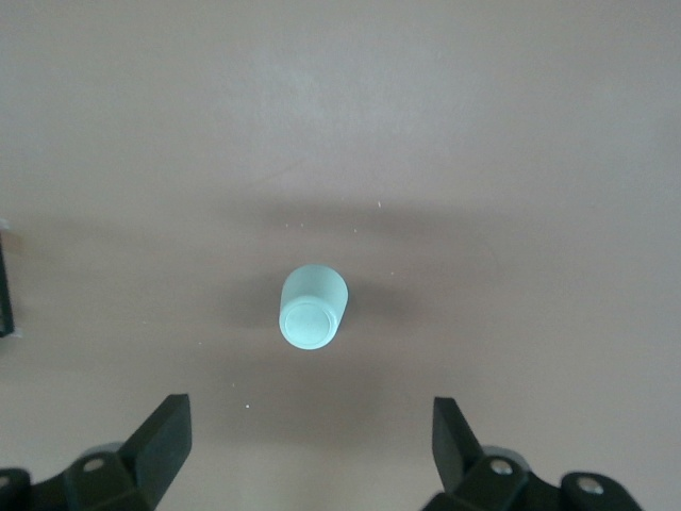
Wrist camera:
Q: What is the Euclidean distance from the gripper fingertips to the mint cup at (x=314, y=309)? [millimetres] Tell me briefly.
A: The distance separating the mint cup at (x=314, y=309) from the fingertips is 231 mm.
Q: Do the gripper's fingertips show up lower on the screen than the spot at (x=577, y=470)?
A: No.
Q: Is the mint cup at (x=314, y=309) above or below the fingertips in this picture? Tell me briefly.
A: The mint cup at (x=314, y=309) appears above the fingertips in the picture.
